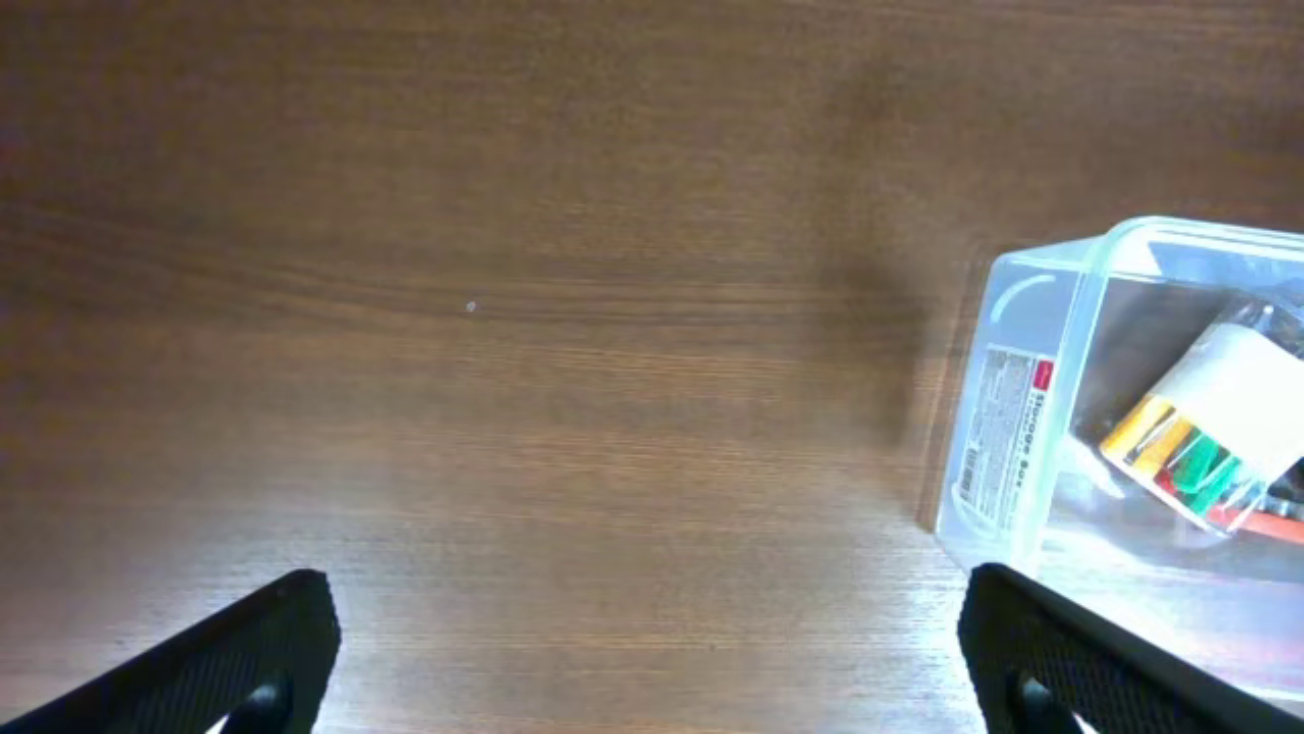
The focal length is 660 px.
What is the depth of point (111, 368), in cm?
34.4
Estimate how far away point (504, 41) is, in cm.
32.8
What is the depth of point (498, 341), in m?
0.347
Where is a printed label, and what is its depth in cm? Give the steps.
Position in the image: (999, 467)
Edge pixels: (986, 519), (1021, 351)
Span in the image = √((1021 − 986)² + (519 − 351)²) = 172 px
Physical span ≈ 7.7 cm
Depth = focal length × physical span ÷ span in the image = 660 × 7.7 ÷ 172 = 29.5 cm
